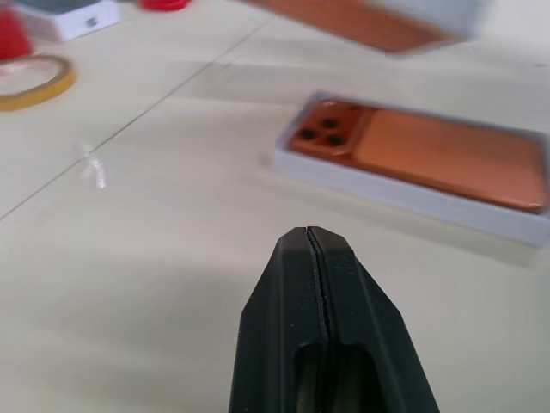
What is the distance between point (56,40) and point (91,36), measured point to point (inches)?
1.7 in
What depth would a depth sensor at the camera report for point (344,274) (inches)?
2.7 in
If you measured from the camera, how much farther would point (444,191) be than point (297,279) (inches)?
5.1 in
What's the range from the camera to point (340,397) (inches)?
2.4 in
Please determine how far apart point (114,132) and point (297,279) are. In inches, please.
10.8 in
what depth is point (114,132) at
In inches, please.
11.4 in
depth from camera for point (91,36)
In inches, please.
17.9 in
